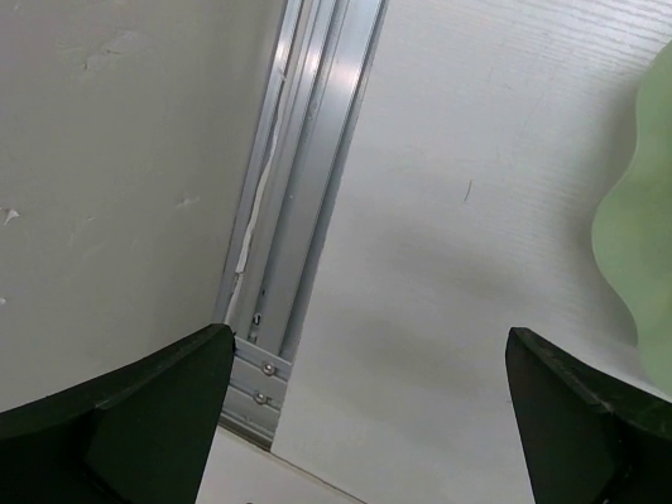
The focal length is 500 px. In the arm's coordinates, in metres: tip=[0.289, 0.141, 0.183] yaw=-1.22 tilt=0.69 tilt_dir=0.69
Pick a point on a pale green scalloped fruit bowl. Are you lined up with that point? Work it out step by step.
Pale green scalloped fruit bowl: at (670, 216)
Going straight down, the gripper lands at: (453, 243)
Gap right in the image ≈ 0.114 m
Gap up in the image ≈ 0.023 m
Image right, in the arm's axes = (cos(yaw), sin(yaw)) = (cos(-1.22), sin(-1.22)) = (0.344, -0.939)
Image up, in the arm's axes = (-sin(yaw), cos(yaw)) = (0.939, 0.344)
Move = gap right × image right + gap up × image up = 0.114 × (0.344, -0.939) + 0.023 × (0.939, 0.344) = (0.061, -0.099) m
New position = tip + move = (0.289, 0.141) + (0.061, -0.099) = (0.350, 0.042) m
Length of the move = √(0.061² + (-0.099)²) = 0.116 m
Lined up (within 0.02 m)? 0.116 ≥ 0.02, so no
